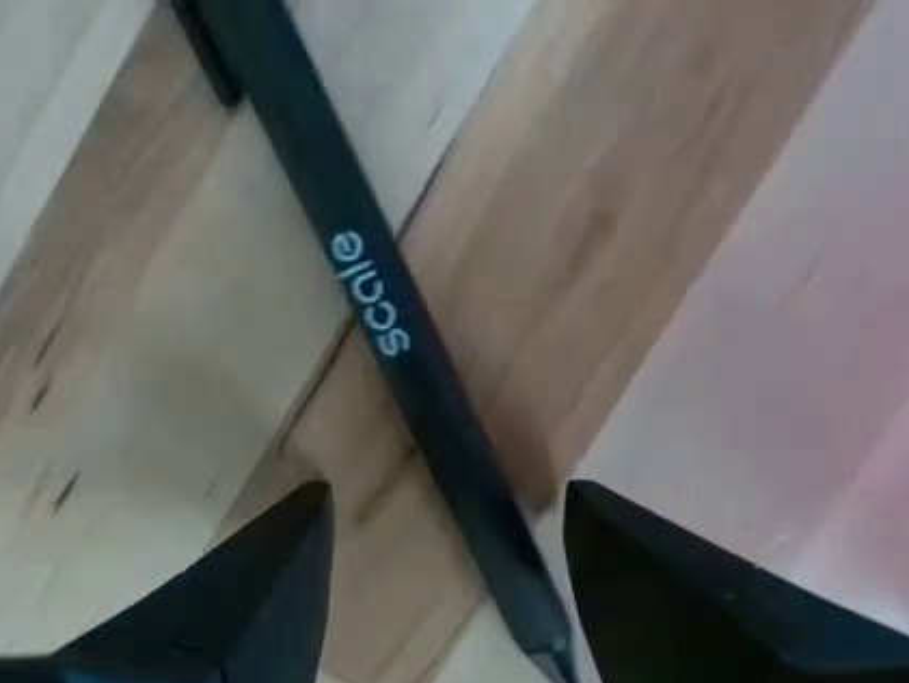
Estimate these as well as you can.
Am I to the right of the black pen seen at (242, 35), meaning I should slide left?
yes

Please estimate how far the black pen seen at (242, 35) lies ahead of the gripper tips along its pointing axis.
approx. 6mm

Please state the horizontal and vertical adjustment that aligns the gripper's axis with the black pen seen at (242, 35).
30mm left, 67mm up

